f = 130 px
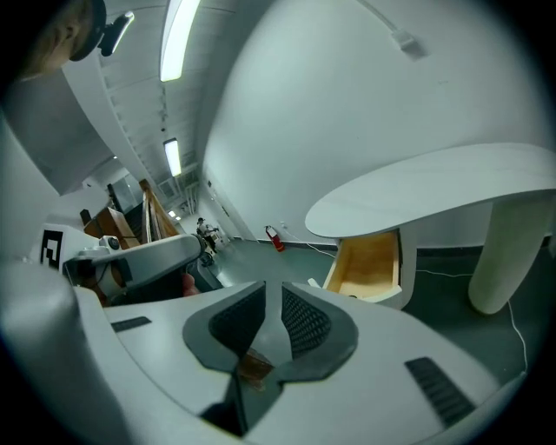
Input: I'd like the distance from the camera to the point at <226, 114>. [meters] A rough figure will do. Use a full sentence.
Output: The camera is separated from the point at <226, 114> by 1.2 m.
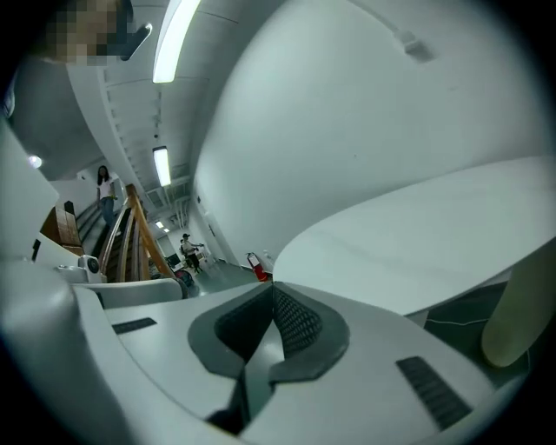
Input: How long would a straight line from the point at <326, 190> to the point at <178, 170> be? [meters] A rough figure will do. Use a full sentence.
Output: Taking depth into account, the point at <326, 190> and the point at <178, 170> are 3.2 m apart.
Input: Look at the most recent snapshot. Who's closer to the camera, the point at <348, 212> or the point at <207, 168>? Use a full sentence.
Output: Of the point at <348, 212> and the point at <207, 168>, the lower depth value goes to the point at <348, 212>.
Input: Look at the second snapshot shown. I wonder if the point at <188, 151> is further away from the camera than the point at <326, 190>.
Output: yes
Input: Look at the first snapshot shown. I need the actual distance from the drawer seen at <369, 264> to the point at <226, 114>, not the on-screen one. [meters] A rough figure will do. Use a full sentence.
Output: Measured point to point, the drawer seen at <369, 264> and the point at <226, 114> are 1.8 m apart.
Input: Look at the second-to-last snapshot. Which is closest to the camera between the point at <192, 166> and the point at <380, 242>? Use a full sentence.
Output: Of the point at <192, 166> and the point at <380, 242>, the one in front from the camera's view is the point at <380, 242>.
